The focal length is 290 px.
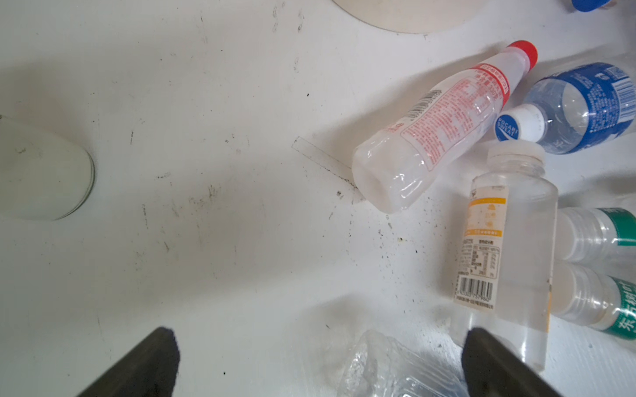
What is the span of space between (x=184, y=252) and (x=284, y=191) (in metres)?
0.09

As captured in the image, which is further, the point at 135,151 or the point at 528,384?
the point at 135,151

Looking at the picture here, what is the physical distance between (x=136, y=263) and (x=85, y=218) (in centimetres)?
5.6

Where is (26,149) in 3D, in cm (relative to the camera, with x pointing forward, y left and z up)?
(19.0, 18.8, 3.1)

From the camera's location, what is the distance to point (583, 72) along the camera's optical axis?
220 mm

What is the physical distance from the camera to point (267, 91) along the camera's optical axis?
0.27m

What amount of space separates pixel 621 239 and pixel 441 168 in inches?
5.60

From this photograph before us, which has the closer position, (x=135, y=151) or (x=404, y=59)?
(x=135, y=151)

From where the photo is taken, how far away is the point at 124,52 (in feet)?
0.88

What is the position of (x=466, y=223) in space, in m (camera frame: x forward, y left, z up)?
(0.231, -0.117, -0.017)

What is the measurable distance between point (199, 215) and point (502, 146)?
0.25 meters

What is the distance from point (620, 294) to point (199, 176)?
329mm

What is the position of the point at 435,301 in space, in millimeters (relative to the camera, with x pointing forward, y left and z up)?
(242, -96, -77)

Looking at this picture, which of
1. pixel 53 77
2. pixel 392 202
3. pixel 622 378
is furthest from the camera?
pixel 53 77

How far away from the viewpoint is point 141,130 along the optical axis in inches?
10.10

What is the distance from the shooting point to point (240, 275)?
9.46 inches

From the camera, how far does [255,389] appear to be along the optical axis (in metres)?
0.23

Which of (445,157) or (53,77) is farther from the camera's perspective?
(53,77)

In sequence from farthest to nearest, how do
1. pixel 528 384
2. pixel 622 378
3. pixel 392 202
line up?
pixel 622 378 > pixel 392 202 > pixel 528 384

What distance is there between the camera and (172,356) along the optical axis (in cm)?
9.6

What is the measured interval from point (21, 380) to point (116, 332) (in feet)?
0.22

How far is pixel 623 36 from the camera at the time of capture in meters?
0.29

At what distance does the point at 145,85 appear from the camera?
264mm
